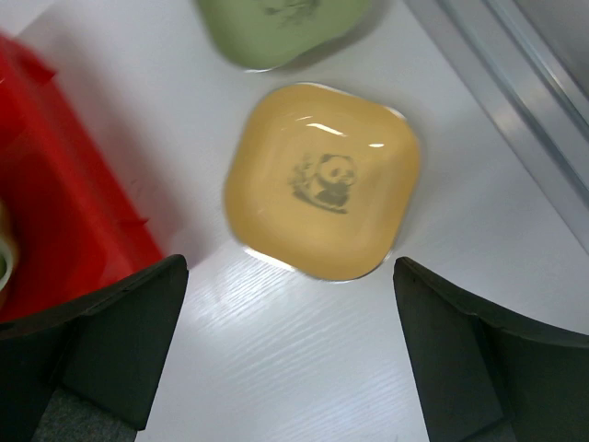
From this view, does the tan plate near column 322, row 179 appear wider than 30 cm?
No.
In the camera image, is the small green plate near column 260, row 34 up or down from the tan plate near column 322, row 179?
Up.
